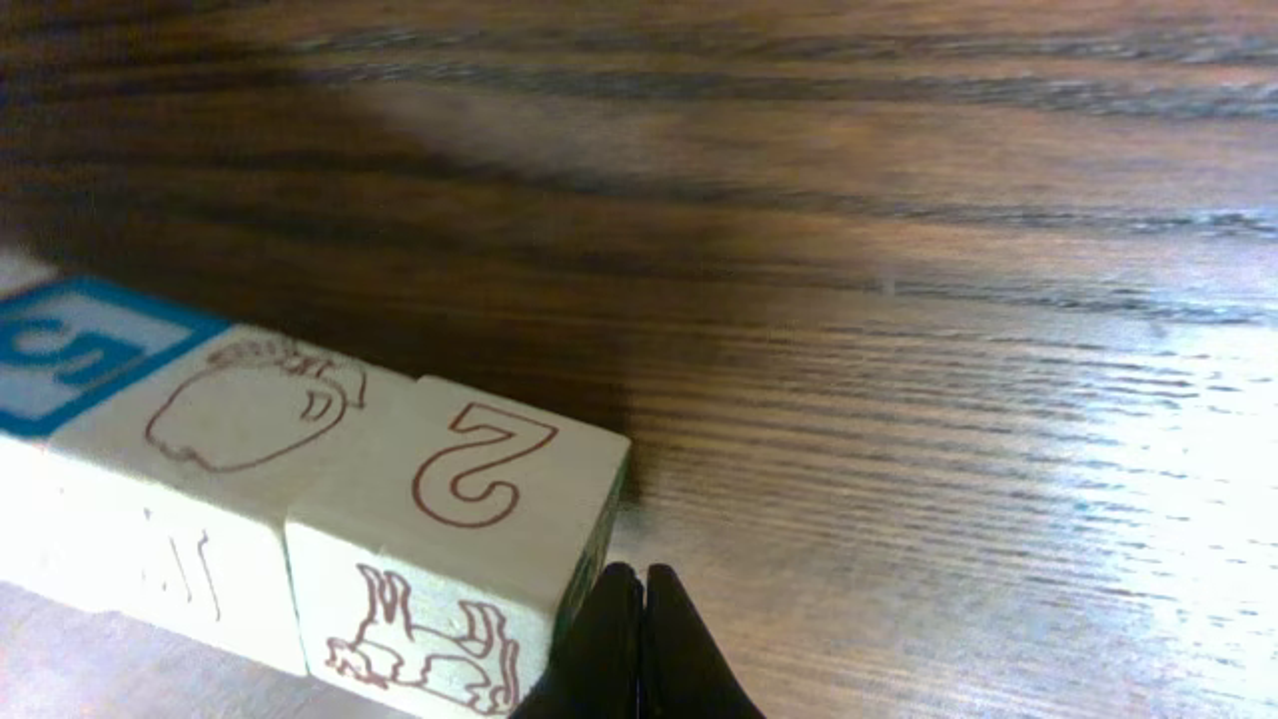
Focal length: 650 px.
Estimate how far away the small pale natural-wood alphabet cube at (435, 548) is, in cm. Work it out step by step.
Real size ~ 3.4 cm
Edges: (294, 504), (582, 595)
Size in the image = sqrt((582 - 294)**2 + (595 - 504)**2) = 302 px
Depth = focal length * real size / size in the image = 650 * 3.4 / 302 = 7.3 cm
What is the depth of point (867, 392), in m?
0.08
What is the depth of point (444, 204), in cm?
8.5
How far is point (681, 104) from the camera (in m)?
0.07
